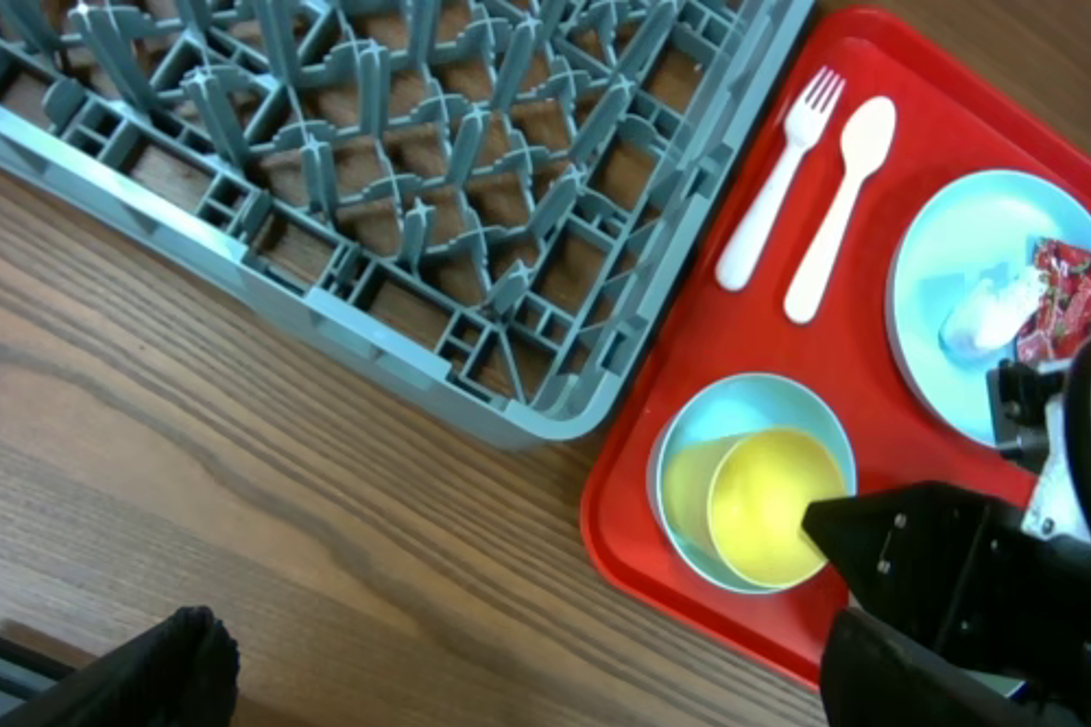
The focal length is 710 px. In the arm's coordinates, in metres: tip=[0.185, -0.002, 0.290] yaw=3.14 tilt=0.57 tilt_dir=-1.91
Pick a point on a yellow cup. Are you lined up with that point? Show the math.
Yellow cup: at (742, 481)
Spot straight below the gripper: (411, 500)
Gap right in the picture ≈ 0.152 m
Gap up in the picture ≈ 0.013 m
Picture right, in the arm's axes = (cos(yaw), sin(yaw)) = (cos(3.14), sin(3.14)) = (-1.000, 0.002)
Picture up, in the arm's axes = (-sin(yaw), cos(yaw)) = (-0.002, -1.000)
Move = gap right * picture right + gap up * picture up = 0.152 * (-1.000, 0.002) + 0.013 * (-0.002, -1.000) = (-0.152, -0.013) m
Target = tip + move = (0.185, -0.002) + (-0.152, -0.013) = (0.033, -0.015) m
Length of the move = sqrt((-0.152)^2 + (-0.013)^2) = 0.153 m
Lined up (within 0.02 m)? 0.153 >= 0.02, so no
